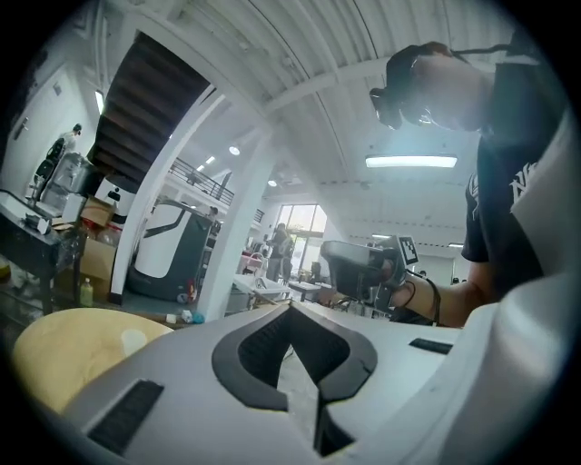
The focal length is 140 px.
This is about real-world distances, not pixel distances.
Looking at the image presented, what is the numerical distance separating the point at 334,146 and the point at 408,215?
2650mm

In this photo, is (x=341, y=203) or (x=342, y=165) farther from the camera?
(x=341, y=203)

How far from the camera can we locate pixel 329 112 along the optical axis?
1.31 metres

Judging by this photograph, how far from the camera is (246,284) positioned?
127.2 cm

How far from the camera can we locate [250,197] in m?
1.38

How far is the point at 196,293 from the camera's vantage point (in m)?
1.36

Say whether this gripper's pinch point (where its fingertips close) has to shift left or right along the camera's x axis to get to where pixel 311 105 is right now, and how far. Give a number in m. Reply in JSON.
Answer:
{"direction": "right", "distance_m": 0.257}

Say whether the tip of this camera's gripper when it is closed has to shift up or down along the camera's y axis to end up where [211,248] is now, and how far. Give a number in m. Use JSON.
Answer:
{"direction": "down", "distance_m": 0.162}

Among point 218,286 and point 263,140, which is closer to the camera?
point 218,286

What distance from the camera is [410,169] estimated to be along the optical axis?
1621mm

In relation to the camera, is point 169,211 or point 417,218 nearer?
point 169,211

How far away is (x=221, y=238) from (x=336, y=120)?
194.9 cm

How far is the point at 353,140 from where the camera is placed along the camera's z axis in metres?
1.58

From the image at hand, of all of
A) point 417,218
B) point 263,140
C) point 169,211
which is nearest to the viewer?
point 169,211

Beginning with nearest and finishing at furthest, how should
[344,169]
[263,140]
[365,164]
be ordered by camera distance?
[263,140] → [365,164] → [344,169]

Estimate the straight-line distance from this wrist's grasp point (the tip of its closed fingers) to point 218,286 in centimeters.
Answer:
133.7

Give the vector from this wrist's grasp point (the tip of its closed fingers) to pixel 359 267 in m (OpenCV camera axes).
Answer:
(0.105, 0.003, 0.096)

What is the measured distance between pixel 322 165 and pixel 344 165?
388 mm

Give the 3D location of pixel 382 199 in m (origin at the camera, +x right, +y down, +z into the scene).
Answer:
(2.022, -0.734, 2.614)

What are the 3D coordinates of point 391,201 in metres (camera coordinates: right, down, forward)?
(2.221, -0.695, 2.552)

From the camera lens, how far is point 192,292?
1.28 m

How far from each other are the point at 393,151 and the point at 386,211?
1904 millimetres

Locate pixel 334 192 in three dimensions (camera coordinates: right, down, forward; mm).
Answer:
(934, -855, 2723)

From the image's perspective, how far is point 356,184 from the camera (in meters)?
2.45

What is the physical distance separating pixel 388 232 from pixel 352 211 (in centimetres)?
154.2

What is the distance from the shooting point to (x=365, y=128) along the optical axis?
134.9cm

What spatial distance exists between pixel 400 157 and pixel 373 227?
10.725 feet
